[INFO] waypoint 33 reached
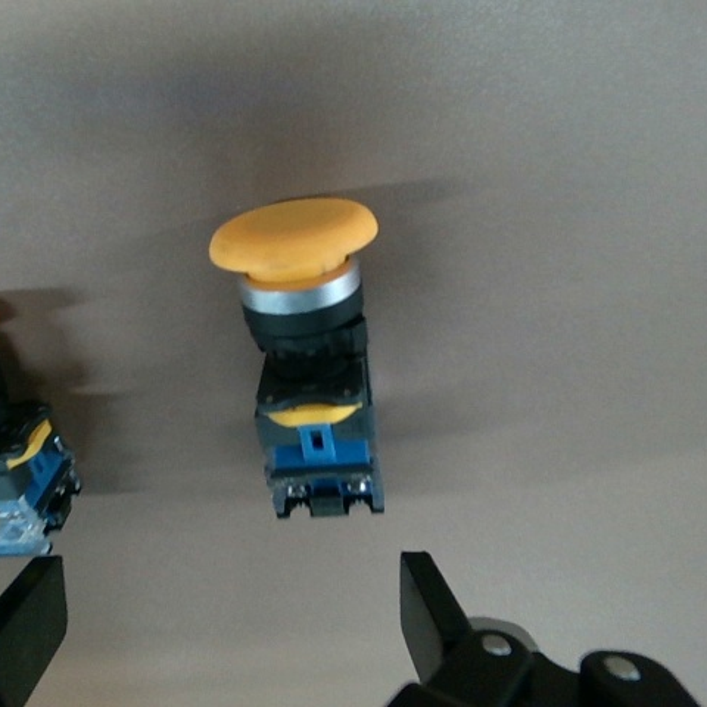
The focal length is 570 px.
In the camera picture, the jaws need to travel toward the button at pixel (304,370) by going up.
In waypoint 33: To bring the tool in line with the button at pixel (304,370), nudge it right.
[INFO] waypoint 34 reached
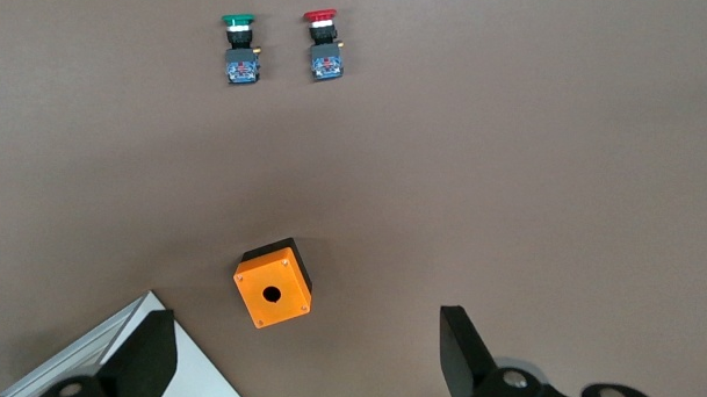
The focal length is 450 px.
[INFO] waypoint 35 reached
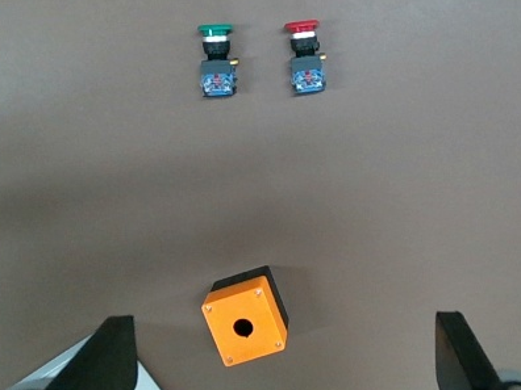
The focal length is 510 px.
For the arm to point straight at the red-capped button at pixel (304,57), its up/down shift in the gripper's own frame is 4.0 inches up.
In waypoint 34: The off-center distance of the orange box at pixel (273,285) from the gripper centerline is 2.5 inches to the left.
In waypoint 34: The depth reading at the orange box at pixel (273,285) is 21.4 inches.
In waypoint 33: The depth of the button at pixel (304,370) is 5.5 inches.
